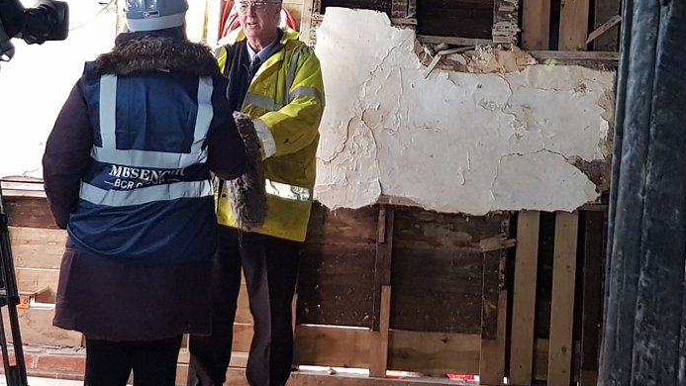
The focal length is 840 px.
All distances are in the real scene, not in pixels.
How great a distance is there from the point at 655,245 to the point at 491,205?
2447 millimetres

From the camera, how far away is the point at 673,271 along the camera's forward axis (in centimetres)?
144

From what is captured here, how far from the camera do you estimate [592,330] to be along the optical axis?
3923 mm

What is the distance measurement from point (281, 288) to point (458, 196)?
977mm

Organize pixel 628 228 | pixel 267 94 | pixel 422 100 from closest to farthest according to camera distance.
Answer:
pixel 628 228, pixel 267 94, pixel 422 100

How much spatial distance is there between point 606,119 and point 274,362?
1.83m

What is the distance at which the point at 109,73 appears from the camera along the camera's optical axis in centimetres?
240

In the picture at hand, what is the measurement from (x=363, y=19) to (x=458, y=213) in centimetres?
103

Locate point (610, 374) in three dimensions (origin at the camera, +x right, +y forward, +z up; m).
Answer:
(0.49, 1.54, -0.33)

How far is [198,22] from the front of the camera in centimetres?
410

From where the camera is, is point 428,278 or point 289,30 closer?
point 289,30

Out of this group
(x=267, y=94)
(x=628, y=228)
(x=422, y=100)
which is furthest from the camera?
(x=422, y=100)

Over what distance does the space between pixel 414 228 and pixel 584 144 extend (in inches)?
35.6

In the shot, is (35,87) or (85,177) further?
(35,87)

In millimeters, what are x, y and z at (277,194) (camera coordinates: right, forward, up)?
(-255, 3372, -3)

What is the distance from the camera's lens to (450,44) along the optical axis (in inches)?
154

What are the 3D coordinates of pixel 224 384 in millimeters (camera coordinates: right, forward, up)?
(-516, 3822, -839)

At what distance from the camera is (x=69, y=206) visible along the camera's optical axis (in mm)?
2455

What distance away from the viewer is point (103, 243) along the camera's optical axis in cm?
243

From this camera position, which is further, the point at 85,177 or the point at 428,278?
the point at 428,278

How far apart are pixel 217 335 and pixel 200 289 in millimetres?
1032

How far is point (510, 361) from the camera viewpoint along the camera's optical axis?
13.2 feet

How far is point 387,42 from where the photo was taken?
392 centimetres
